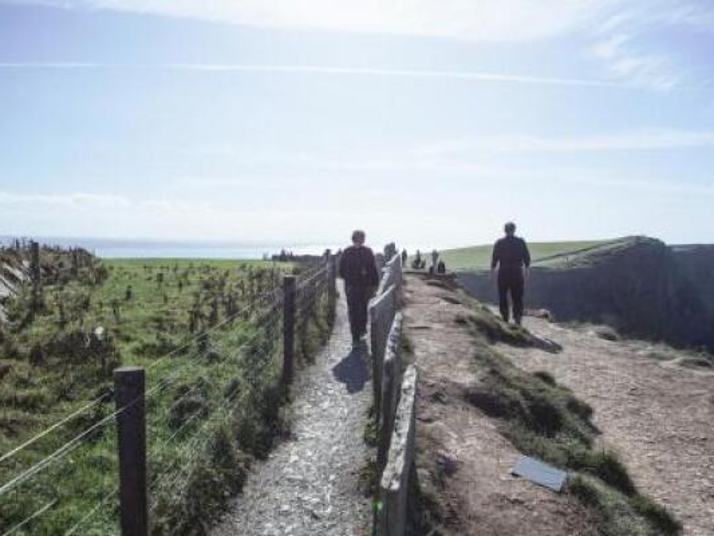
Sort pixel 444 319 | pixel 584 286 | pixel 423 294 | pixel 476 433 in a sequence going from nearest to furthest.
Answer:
pixel 476 433, pixel 444 319, pixel 423 294, pixel 584 286

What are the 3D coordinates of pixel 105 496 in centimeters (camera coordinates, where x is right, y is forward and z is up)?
(-295, 643, -268)

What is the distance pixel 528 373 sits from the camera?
451 inches

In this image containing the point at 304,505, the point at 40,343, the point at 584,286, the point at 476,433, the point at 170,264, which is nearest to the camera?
the point at 304,505

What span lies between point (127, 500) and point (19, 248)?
2132 cm

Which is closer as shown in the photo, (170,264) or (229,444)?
(229,444)

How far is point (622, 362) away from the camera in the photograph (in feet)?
46.9

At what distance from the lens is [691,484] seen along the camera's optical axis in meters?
8.17

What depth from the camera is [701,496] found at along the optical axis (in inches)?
310

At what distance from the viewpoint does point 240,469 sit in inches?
281

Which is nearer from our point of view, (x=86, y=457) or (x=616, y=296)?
(x=86, y=457)

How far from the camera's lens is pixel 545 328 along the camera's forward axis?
65.5 ft

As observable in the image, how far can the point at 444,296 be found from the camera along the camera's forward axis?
19.6 metres

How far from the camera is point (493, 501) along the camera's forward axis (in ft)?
21.0

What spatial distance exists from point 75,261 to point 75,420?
1607 centimetres

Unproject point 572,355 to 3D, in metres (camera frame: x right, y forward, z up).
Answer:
(5.87, 14.59, -2.39)

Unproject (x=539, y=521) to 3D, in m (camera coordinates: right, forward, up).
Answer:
(2.11, 6.21, -2.94)

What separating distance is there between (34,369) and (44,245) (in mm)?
20854

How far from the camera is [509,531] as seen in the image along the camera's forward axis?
19.6 feet

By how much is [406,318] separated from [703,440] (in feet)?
24.2

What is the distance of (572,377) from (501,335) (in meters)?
2.87

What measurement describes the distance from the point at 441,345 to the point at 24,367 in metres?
8.11
